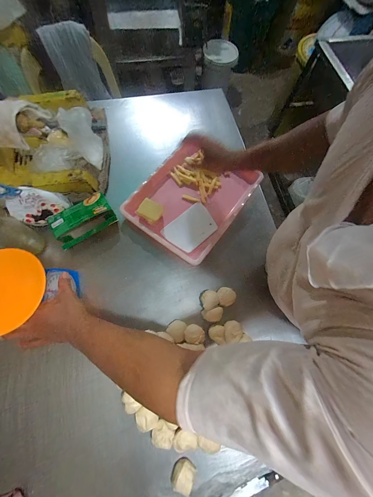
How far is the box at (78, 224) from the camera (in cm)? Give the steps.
Opposite edges: (54, 236), (110, 205)
Real span: about 17.7 cm
Span in pixels = sqrt((110 - 54)^2 + (236 - 205)^2) = 64 px
Focal length: about 210 px
Distance from the camera = focal length * real span / span in pixels = 210 * 17.7 / 64 = 58.1 cm
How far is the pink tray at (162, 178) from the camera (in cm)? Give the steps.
Opposite edges: (258, 171), (189, 264)
Real span: about 35.2 cm
Span in pixels = sqrt((258 - 189)^2 + (264 - 171)^2) = 116 px
Distance from the camera = focal length * real span / span in pixels = 210 * 35.2 / 116 = 63.7 cm
